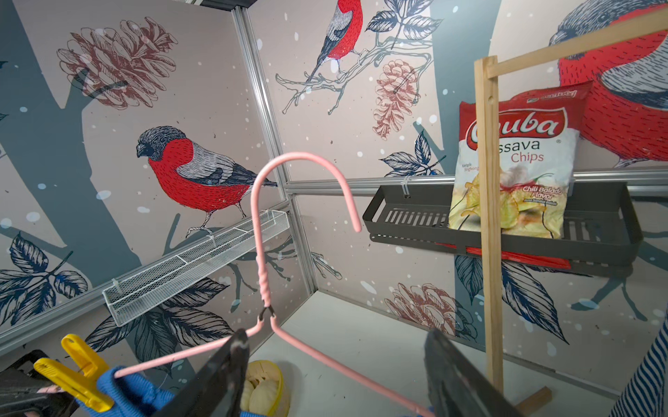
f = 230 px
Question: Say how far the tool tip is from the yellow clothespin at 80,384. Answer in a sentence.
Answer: The straight-line distance between the gripper tips and the yellow clothespin at 80,384 is 194mm.

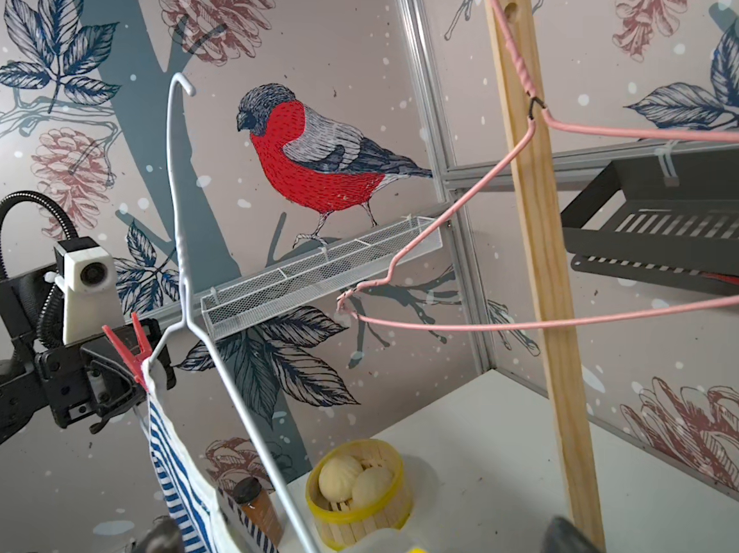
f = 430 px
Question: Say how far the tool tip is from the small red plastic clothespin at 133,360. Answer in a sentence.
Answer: The straight-line distance between the gripper tips and the small red plastic clothespin at 133,360 is 279mm.

